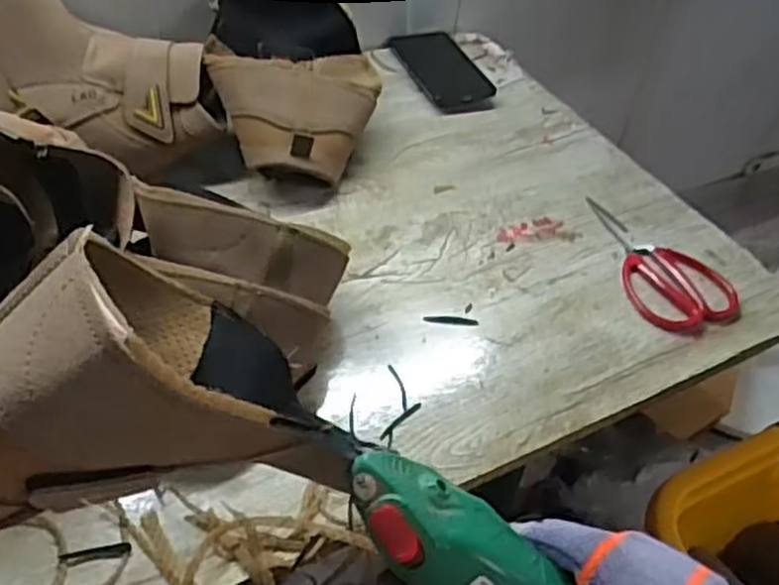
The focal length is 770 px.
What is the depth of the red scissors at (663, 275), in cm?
75.1
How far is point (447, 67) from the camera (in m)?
0.978
